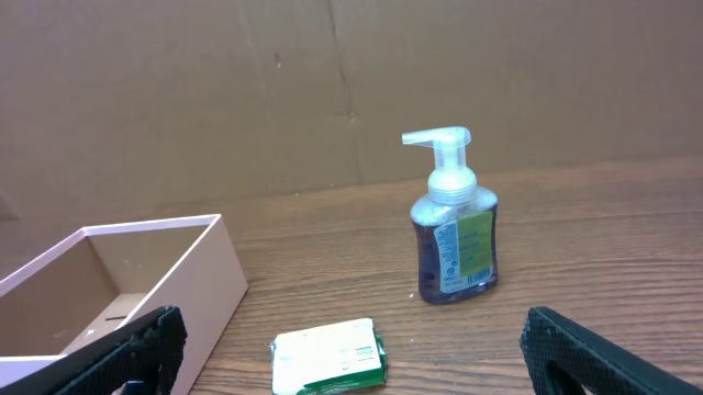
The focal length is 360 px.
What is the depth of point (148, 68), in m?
0.61
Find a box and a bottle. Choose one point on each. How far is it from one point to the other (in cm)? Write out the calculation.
Box: at (123, 269), depth ~ 44.8 cm
Bottle: at (455, 212), depth ~ 31.0 cm
Offset in the image plane ~ 38.6 cm
Depth offset = 44.8 - 31.0 = 13.8 cm
Total distance = sqrt(offset in the image plane**2 + depth offset**2) = sqrt(38.6**2 + 13.8**2) = 41.0 cm
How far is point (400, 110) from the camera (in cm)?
57.7
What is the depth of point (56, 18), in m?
0.59
